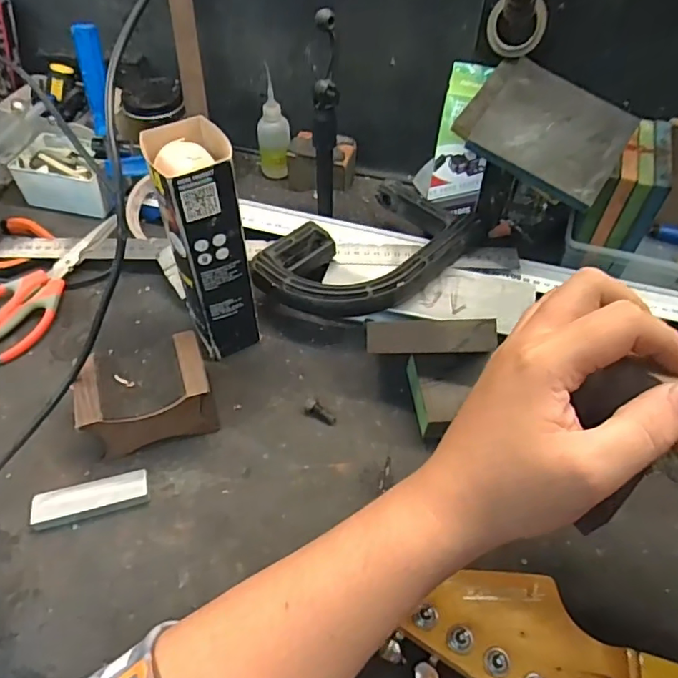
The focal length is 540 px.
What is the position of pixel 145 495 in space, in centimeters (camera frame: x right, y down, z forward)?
(-14.5, 11.8, 40.7)

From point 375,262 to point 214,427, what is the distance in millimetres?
225

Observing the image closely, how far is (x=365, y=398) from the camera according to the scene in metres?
0.467

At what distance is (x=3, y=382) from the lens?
1.548 ft

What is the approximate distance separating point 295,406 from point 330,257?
6.13 inches

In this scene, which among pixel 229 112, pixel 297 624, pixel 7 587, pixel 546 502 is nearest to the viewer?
pixel 546 502

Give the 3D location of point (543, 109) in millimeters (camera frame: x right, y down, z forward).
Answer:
(181, -203, 478)

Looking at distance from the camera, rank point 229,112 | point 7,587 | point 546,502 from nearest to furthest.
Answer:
point 546,502, point 7,587, point 229,112

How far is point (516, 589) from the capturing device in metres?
0.350

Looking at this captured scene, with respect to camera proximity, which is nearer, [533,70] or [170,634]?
[170,634]

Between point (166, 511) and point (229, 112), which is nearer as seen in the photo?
point (166, 511)

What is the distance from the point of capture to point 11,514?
15.72 inches

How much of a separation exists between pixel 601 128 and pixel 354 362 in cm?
29.5

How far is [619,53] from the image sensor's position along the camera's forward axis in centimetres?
50.0

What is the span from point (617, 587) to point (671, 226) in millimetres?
401

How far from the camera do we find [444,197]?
0.558 metres

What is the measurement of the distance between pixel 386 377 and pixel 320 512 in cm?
13.5

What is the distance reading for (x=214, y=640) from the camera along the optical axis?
0.891ft

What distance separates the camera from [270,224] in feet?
1.885

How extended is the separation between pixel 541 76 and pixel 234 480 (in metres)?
0.437

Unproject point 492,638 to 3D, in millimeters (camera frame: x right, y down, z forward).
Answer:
(94, 183, 331)

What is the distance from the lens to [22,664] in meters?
0.338
